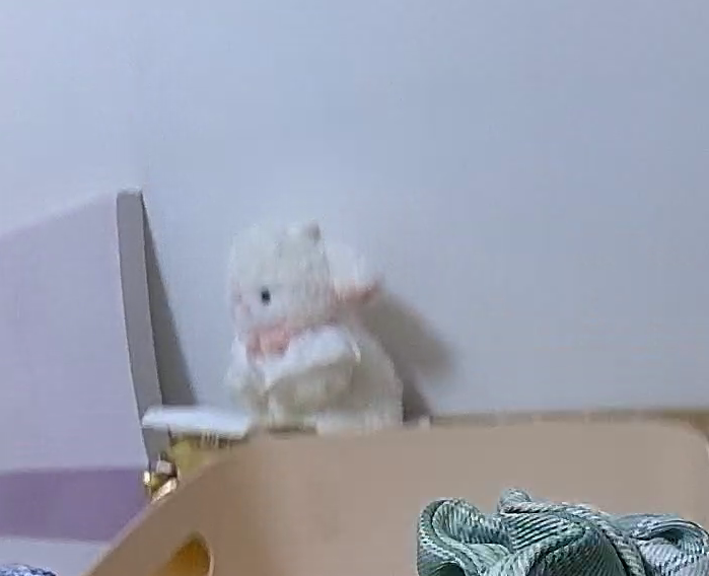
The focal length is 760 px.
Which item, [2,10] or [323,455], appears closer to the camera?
[323,455]

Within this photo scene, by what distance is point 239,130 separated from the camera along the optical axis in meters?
0.75

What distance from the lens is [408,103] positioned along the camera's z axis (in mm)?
668

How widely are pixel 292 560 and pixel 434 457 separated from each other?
0.418 feet

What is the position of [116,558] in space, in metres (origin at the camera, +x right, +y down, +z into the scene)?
(-0.130, 0.132, 0.366)

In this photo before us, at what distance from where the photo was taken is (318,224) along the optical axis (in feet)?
2.41

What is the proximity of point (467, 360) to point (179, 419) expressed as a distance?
274 millimetres

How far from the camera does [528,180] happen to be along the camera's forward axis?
64.0cm

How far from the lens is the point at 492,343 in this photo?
27.25 inches

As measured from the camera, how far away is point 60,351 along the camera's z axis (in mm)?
828

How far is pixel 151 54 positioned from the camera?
76.9cm

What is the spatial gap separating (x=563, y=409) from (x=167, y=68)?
533 millimetres

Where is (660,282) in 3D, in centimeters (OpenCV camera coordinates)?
(25.8, -1.1, 61.2)

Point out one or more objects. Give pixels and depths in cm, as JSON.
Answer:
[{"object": "green scrunchie", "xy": [560, 563], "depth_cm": 11.7}]

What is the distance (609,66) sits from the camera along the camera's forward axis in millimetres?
587

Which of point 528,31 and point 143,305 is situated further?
point 143,305

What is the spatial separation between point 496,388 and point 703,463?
1.246ft

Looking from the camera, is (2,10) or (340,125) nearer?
(340,125)
